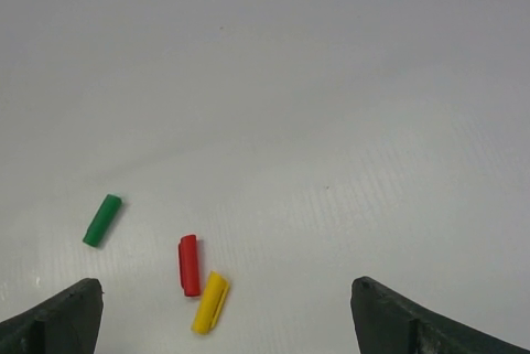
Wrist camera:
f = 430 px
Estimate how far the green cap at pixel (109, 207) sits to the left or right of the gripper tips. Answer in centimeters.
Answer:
8.8 cm left
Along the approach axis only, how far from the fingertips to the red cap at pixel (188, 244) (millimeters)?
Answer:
~105 mm
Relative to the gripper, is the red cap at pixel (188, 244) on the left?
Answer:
yep
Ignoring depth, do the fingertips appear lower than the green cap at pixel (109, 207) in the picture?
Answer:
yep
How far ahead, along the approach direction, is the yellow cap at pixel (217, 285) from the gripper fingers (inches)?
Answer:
~3.0 in
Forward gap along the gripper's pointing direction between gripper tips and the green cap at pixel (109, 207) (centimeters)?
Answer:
~14.1 cm
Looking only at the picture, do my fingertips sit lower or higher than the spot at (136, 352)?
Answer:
higher
